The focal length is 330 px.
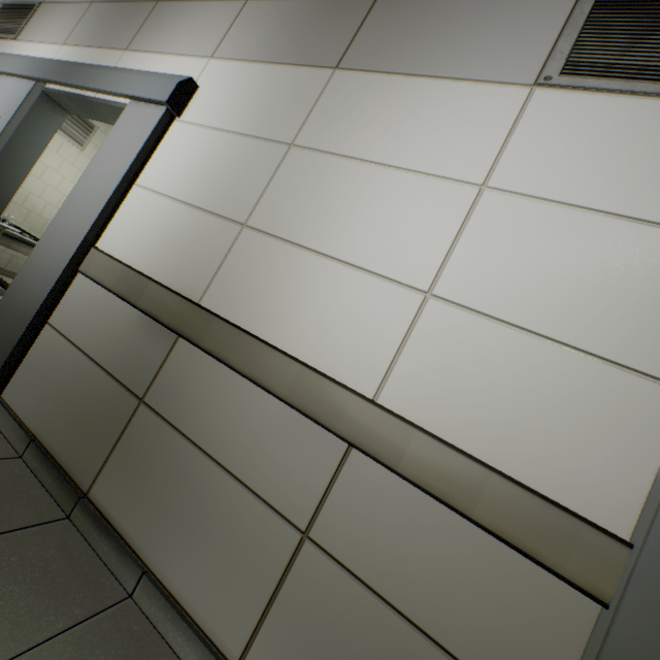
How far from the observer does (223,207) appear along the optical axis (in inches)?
70.0

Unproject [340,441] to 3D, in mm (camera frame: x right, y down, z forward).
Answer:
(41, 420, 1238)

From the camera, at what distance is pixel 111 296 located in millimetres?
1874

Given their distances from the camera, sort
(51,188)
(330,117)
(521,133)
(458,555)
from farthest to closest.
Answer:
(51,188) → (330,117) → (521,133) → (458,555)

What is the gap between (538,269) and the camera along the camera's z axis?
3.86ft

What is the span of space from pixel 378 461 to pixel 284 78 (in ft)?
6.88

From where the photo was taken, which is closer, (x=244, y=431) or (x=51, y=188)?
(x=244, y=431)

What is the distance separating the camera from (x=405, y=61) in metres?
1.64

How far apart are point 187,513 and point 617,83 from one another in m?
2.40

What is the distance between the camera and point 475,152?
1.38 meters

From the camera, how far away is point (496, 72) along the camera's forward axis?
1.46m

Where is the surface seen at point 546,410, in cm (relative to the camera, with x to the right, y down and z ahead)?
(69, 26, 106)

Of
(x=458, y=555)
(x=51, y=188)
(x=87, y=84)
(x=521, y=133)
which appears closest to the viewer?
(x=458, y=555)

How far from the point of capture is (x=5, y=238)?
320 centimetres

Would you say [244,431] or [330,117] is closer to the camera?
[244,431]

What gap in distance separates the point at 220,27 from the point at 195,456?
9.06 feet

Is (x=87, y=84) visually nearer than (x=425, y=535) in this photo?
No

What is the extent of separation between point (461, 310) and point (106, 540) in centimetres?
177

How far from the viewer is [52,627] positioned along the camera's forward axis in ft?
3.56

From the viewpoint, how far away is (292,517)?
1221mm

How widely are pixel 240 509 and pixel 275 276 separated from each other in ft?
3.25

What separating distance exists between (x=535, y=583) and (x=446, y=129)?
1698 millimetres

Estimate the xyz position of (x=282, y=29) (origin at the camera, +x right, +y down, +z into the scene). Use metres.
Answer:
(-0.30, -1.85, 2.04)
